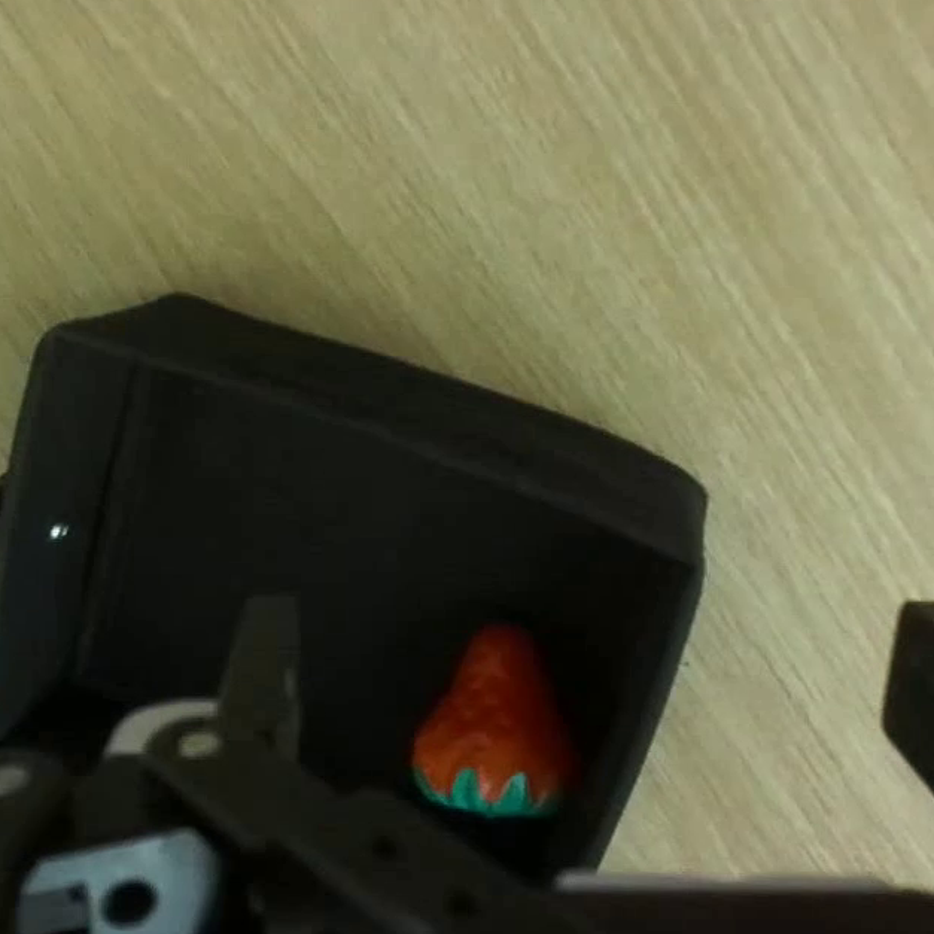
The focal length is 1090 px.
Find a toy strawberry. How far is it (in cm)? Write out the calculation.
Pixel: (493, 721)
Edge pixels: (461, 812), (547, 666)
Size in pixels = sqrt((547 - 461)^2 + (812 - 666)^2) = 169 px
True size: about 5.0 cm
Distance = focal length * true size / size in pixels = 1090 * 5.0 / 169 = 32.2 cm
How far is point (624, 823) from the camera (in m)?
0.338
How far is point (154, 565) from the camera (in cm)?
34.5
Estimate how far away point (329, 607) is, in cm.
33.4
